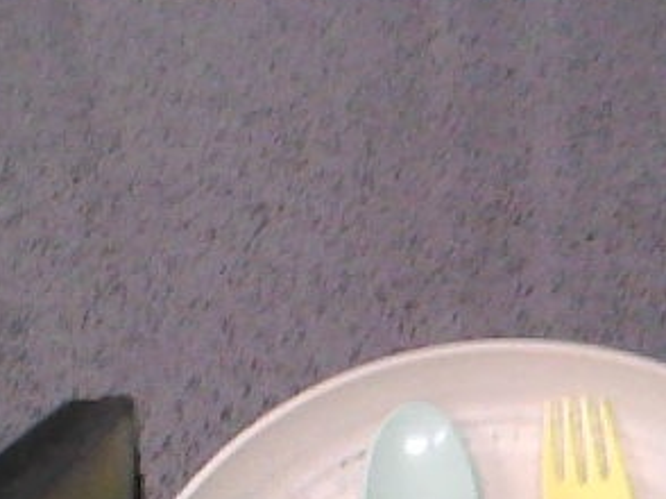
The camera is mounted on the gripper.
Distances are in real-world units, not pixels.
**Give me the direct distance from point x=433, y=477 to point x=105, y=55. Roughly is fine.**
It comes to 29 cm.

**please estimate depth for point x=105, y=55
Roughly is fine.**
Roughly 52 cm.

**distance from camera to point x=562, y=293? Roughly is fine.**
Around 38 cm.

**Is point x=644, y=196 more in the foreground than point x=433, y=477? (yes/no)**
No.

